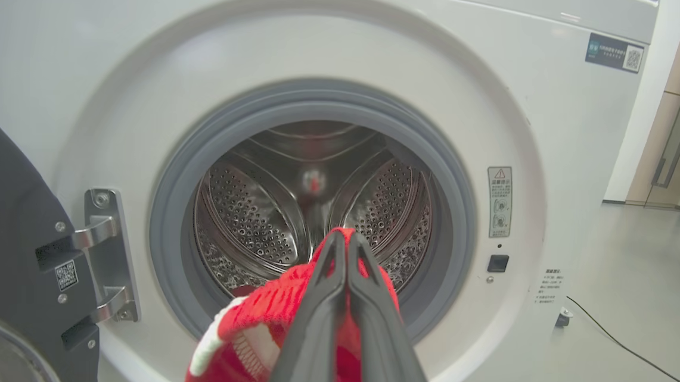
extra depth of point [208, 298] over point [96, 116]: 77 mm
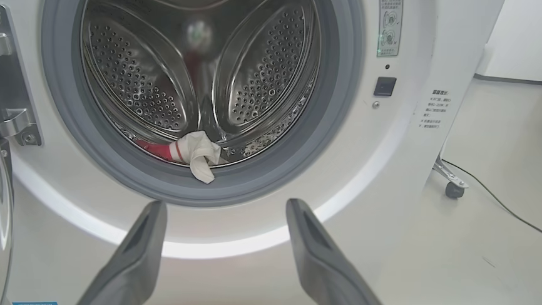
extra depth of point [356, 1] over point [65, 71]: 43 mm
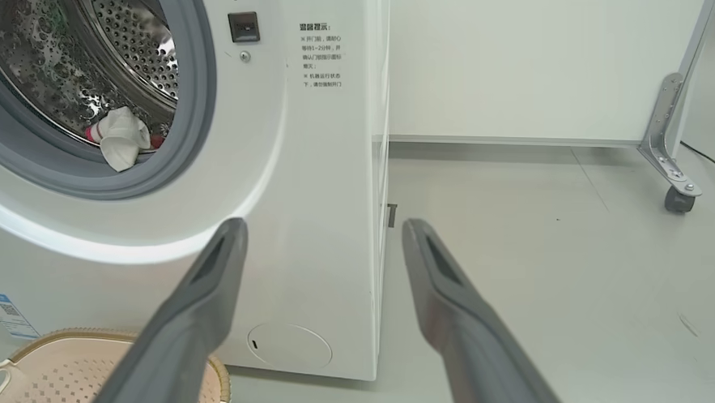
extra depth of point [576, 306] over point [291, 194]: 268 mm
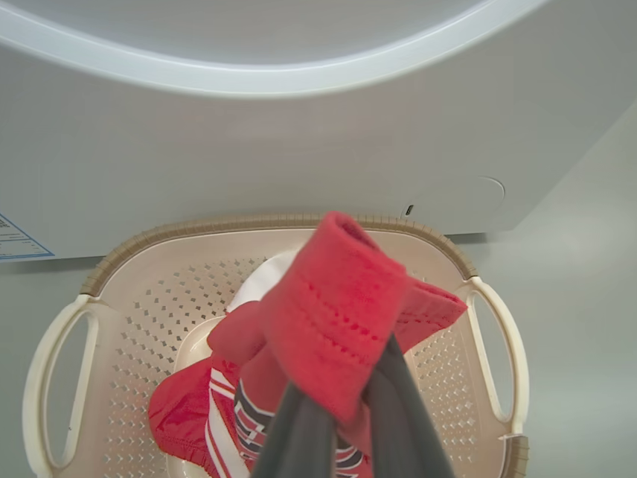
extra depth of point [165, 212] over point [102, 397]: 38 mm
